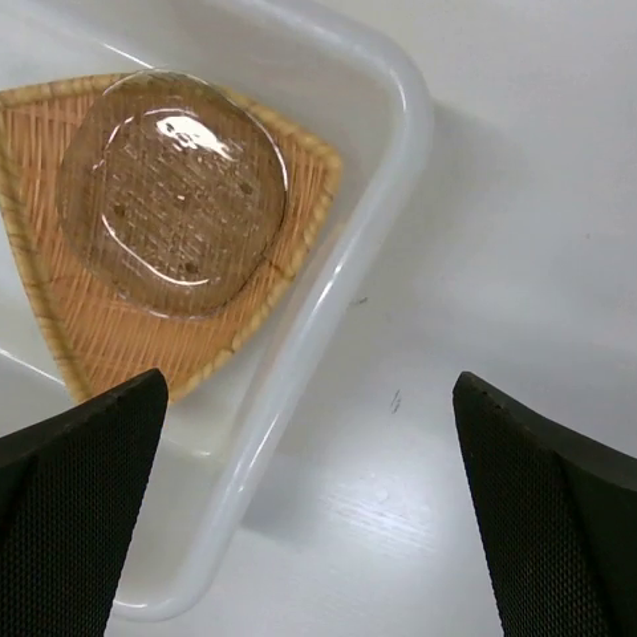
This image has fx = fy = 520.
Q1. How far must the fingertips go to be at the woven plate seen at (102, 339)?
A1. 0.238 metres

